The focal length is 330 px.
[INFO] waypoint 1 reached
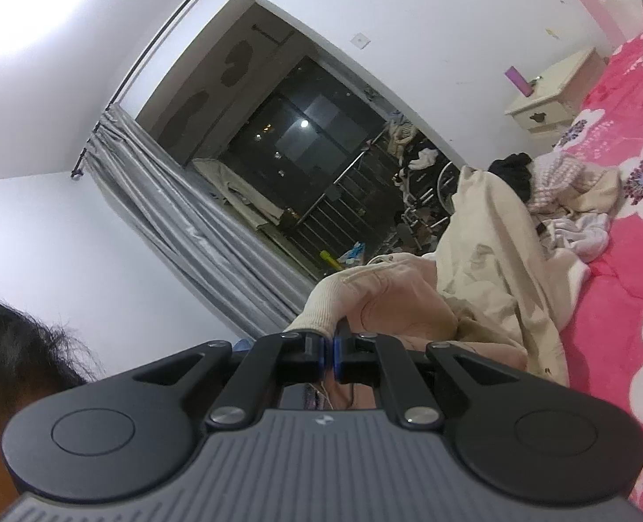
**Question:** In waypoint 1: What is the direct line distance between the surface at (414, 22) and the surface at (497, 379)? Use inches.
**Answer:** 76.7 inches

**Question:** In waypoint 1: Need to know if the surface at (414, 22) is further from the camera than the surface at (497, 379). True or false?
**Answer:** true

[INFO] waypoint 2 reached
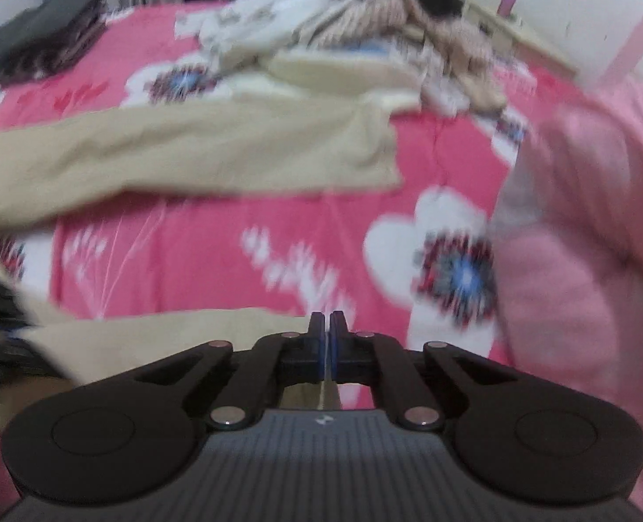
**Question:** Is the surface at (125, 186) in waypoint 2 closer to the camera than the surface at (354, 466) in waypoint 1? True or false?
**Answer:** false

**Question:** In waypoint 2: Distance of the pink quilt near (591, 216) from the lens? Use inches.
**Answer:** 6.8 inches

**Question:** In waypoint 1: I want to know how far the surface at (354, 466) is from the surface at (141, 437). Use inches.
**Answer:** 1.5 inches

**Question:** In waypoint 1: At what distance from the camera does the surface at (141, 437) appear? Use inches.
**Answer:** 1.9 inches

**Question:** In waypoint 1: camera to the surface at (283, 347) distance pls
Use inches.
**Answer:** 3.8 inches

